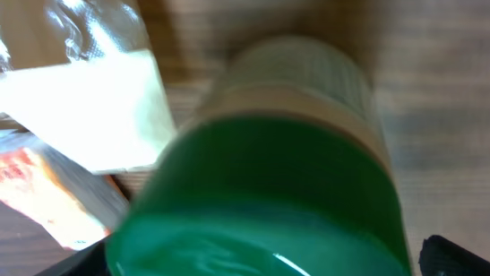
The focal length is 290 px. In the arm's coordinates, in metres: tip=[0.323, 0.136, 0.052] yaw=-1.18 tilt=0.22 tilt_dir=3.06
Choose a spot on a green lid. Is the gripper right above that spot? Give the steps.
Green lid: pixel (263, 223)
Going straight down, the gripper lands at: (297, 143)
Offset right in the picture ~ -0.001 m
Offset up in the picture ~ 0.043 m, after correcting for the viewing angle (in raw pixels, the point is below the landing spot)
Picture right, in the arm's axes = (cos(yaw), sin(yaw)) = (cos(-1.18), sin(-1.18)) = (0.381, -0.925)
Picture up, in the arm's axes = (-sin(yaw), cos(yaw)) = (0.925, 0.381)
Move = offset right * picture right + offset up * picture up = -0.001 * (0.381, -0.925) + 0.043 * (0.925, 0.381) = (0.039, 0.017) m
Goal = tip + move = (0.323, 0.136) + (0.039, 0.017) = (0.362, 0.153) m
Length of the move = sqrt(0.039**2 + 0.017**2) = 0.043 m
Lined up (within 0.02 m)? 0.043 >= 0.02, so no
